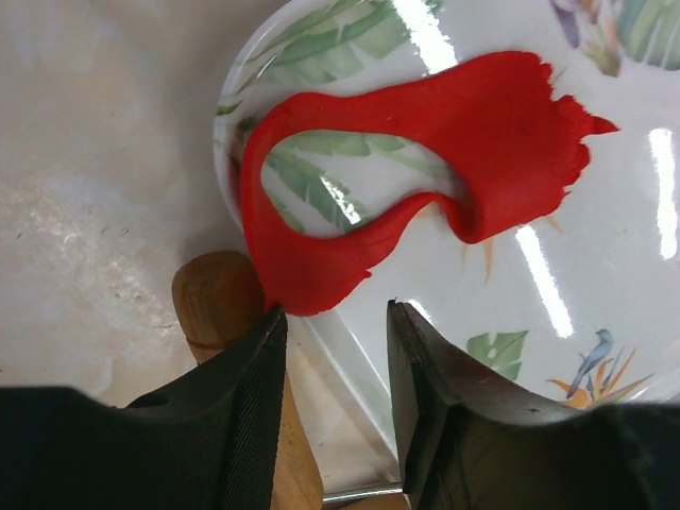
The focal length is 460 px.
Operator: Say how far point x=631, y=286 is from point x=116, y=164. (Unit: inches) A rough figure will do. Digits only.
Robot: 9
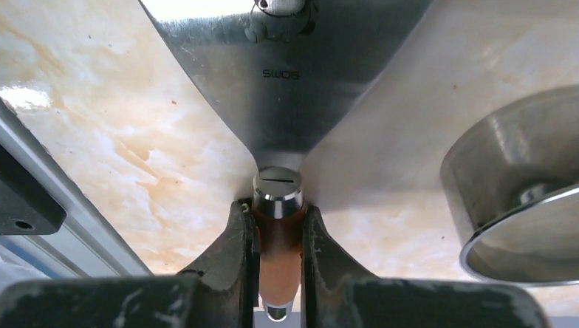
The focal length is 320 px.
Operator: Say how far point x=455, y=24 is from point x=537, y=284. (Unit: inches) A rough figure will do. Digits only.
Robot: 4
